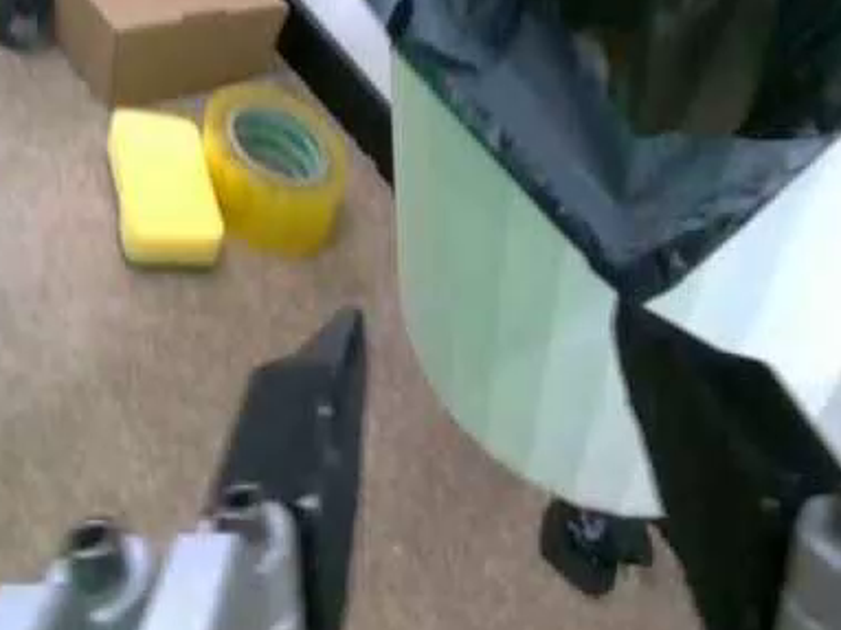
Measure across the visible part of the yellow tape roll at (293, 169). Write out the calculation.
Actual size ≈ 11.4 cm
Edge pixels: (211, 169), (345, 169)
Apparent size = 345 - 211 = 134 px
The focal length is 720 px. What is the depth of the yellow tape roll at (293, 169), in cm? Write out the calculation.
Depth = focal length × actual size / apparent size = 720 × 11.4 / 134 = 61.3 cm
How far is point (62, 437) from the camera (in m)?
0.404
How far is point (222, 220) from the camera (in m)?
0.567
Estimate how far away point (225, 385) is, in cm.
47.9
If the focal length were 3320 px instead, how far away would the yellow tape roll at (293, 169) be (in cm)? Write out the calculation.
Depth = focal length × actual size / apparent size = 3320 × 11.4 / 134 = 282.4 cm
